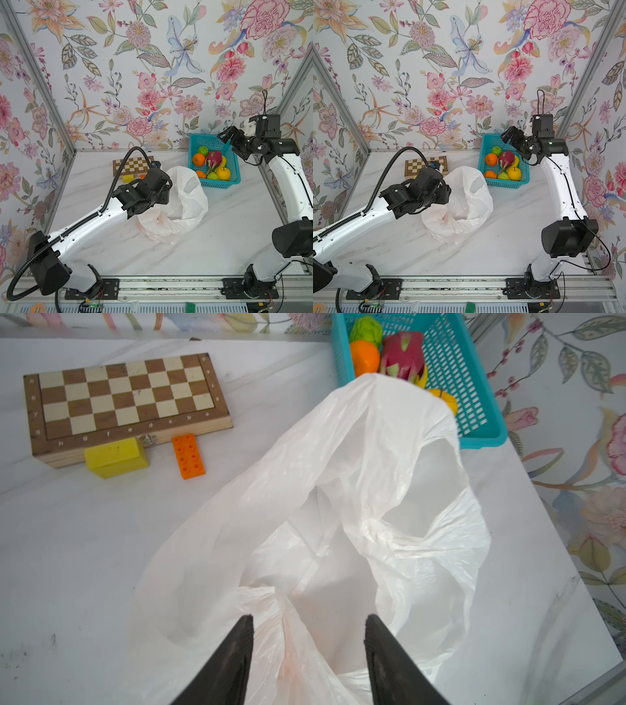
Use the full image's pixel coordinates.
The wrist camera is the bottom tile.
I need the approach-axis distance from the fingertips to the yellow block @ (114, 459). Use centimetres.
Roughly 22.5 cm ahead of the tips.

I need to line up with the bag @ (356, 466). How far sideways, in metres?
0.040 m right to line up with the bag @ (356, 466).

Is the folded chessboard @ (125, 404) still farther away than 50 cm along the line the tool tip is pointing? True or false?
False.

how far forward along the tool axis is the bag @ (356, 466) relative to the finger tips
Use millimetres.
I'd say 112 mm.

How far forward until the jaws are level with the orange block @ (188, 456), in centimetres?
26.5 cm along the approach axis.

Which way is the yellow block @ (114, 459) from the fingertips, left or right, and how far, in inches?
It's 10.0 in left.

